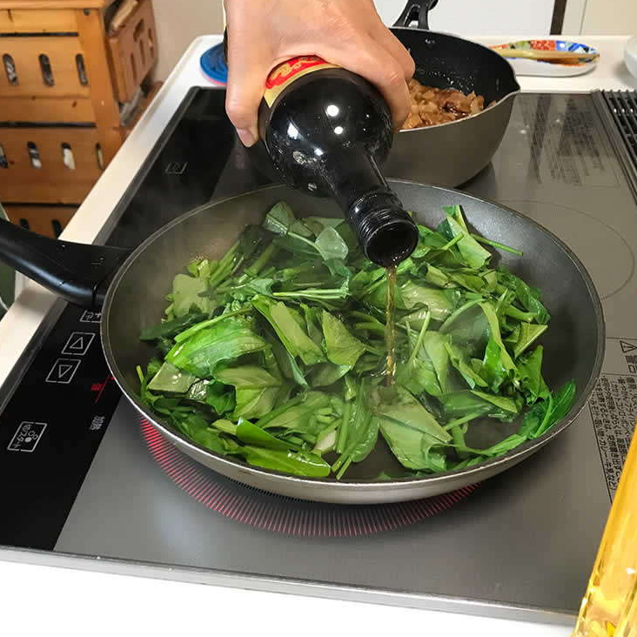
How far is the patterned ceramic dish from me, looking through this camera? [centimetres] Roughly 95.8 cm from the viewpoint.
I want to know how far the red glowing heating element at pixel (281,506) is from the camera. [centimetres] I'd say 54.0 cm.
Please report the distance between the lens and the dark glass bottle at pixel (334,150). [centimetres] It's roughly 55.8 cm from the lens.
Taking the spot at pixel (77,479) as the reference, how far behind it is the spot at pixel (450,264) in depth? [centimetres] Just about 9.8 cm.
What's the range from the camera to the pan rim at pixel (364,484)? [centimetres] Approximately 47.4 cm.
